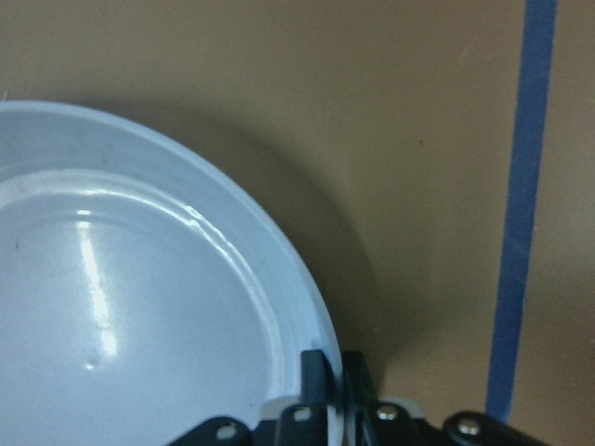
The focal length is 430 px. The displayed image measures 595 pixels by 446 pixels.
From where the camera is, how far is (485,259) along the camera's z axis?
0.153m

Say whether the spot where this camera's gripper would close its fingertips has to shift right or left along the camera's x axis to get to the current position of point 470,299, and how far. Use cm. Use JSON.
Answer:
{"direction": "right", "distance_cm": 5.0}

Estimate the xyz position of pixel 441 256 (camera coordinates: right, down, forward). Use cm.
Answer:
(5.1, 1.2, 15.4)

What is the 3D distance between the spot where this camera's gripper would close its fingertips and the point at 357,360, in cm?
1.8

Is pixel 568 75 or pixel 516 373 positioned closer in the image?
pixel 568 75

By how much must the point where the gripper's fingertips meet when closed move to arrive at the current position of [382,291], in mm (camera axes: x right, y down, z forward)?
(18, -33, -3)

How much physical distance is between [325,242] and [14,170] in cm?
11.1

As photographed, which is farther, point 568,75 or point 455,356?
point 455,356

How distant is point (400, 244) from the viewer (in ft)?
0.506

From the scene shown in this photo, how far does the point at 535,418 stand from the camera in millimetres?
164

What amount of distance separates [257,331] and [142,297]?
4.4cm

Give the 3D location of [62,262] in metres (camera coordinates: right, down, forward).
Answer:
(-0.087, 0.014, 0.158)

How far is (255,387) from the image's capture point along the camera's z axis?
161 mm

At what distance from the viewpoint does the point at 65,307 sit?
6.34 inches

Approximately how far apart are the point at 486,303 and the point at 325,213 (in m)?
0.067

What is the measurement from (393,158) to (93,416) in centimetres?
15.1

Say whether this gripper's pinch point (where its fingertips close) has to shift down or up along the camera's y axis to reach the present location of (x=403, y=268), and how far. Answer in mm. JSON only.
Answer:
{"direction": "up", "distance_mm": 42}

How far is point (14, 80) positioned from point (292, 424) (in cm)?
14.8

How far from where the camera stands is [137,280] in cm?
15.8

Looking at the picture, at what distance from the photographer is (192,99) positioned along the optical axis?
5.87 inches

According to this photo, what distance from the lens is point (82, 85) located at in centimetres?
15.1

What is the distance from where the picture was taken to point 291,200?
153 mm

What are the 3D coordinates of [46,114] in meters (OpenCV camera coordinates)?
(-0.077, -0.033, 0.131)
